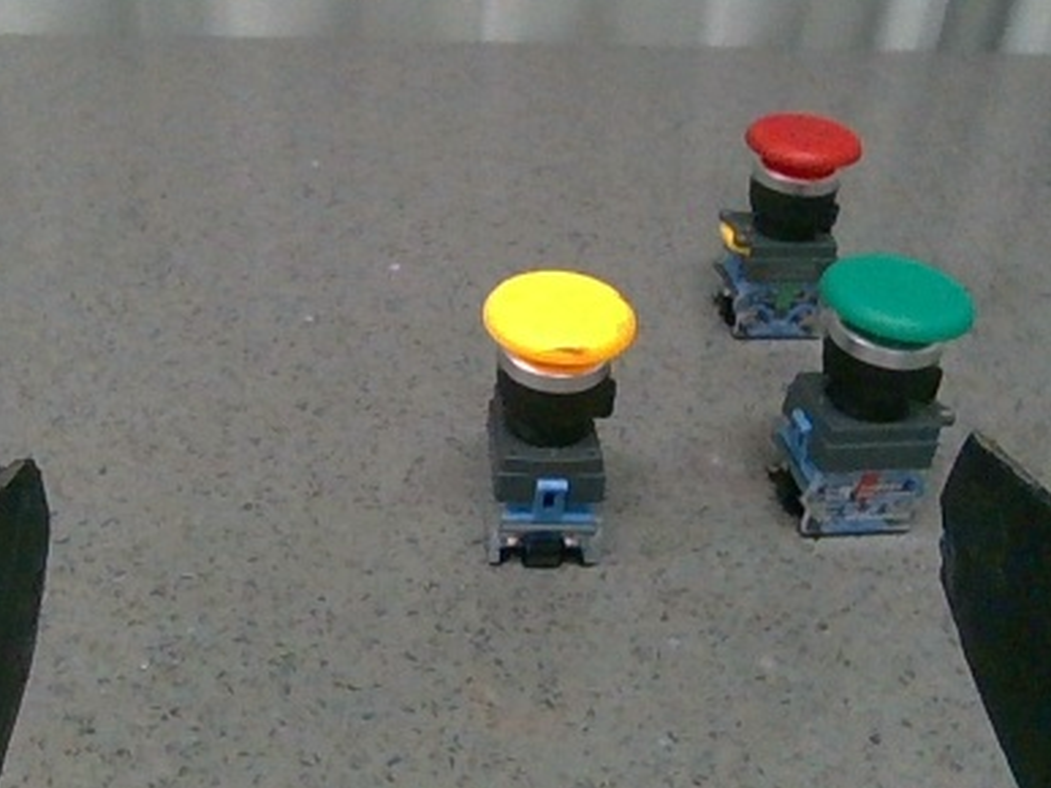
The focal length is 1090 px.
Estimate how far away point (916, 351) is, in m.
0.274
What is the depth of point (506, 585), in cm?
29.1
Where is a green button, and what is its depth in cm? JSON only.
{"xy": [894, 297], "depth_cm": 27.9}
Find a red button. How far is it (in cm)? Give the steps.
Position in the image: (797, 145)
Opposite edges: (748, 145), (859, 145)
Apparent size = 859 - 748 = 111 px
True size: about 3.6 cm
Depth = focal length * true size / apparent size = 1090 * 3.6 / 111 = 35.4 cm
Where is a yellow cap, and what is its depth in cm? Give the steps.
Position in the image: (560, 321)
Opposite edges: (484, 321), (634, 321)
Apparent size = 634 - 484 = 150 px
True size: about 3.7 cm
Depth = focal length * true size / apparent size = 1090 * 3.7 / 150 = 26.9 cm
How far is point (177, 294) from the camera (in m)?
0.419
